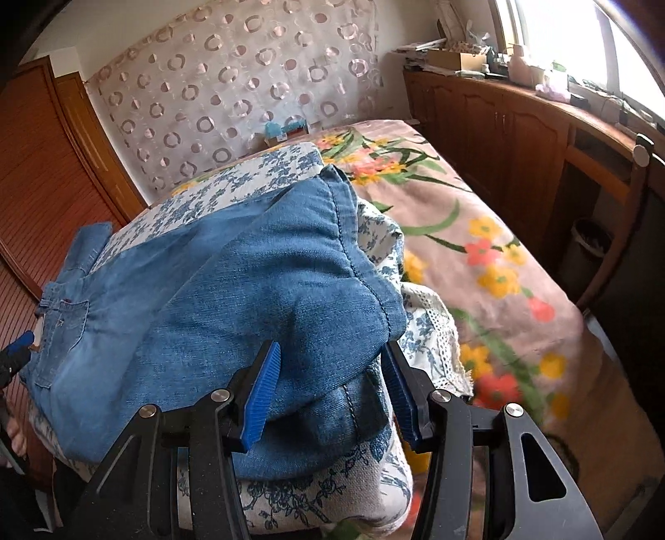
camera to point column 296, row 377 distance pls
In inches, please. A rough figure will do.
That's 4in.
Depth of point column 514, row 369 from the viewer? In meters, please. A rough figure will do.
Depth: 0.28m.
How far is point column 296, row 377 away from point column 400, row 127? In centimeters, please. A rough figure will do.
I get 114cm.
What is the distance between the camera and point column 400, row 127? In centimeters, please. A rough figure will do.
I'd estimate 93cm.
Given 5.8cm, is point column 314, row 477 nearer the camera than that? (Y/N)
N.
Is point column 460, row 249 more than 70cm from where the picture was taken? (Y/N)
N.
